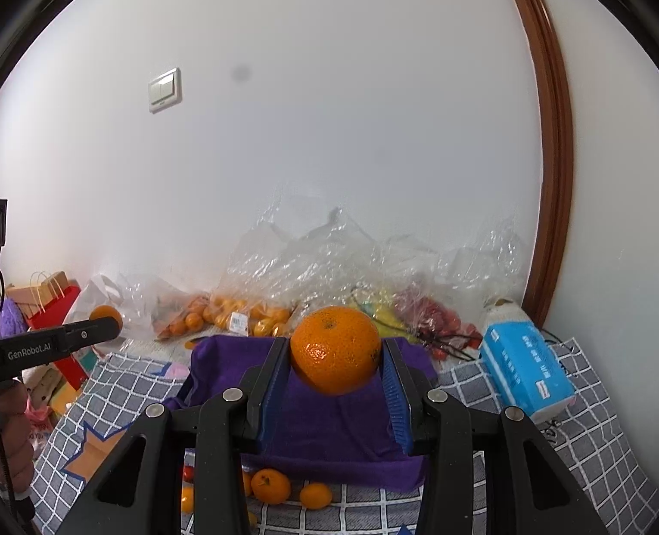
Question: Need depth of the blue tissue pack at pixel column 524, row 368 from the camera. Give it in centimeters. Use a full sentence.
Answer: The camera is separated from the blue tissue pack at pixel column 524, row 368 by 25.0 cm.

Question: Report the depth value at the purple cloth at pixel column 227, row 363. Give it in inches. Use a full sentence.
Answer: The distance between the lens and the purple cloth at pixel column 227, row 363 is 15.9 in.

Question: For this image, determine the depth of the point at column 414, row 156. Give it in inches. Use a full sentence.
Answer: The distance between the lens and the point at column 414, row 156 is 16.9 in.

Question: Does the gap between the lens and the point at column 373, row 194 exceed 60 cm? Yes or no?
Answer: No.

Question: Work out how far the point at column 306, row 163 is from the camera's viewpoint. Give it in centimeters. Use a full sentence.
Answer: From where the picture was taken, the point at column 306, row 163 is about 45.1 cm away.

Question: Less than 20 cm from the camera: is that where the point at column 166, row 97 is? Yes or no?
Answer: No.

